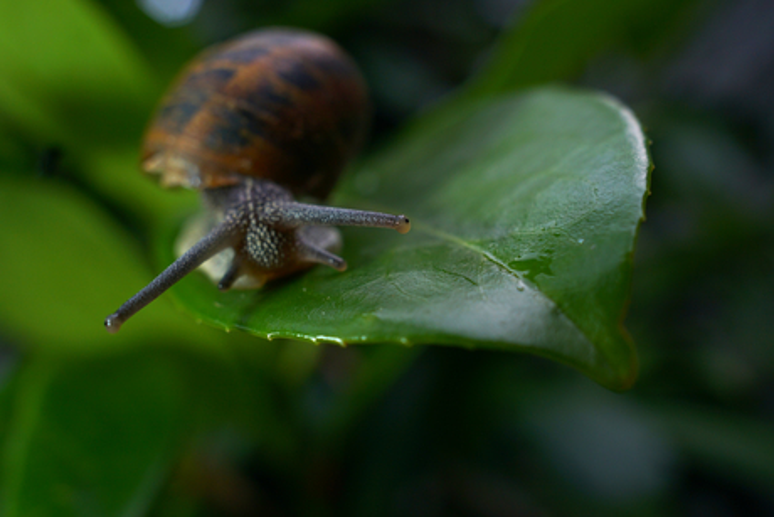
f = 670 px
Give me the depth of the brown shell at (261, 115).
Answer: 7.5 cm
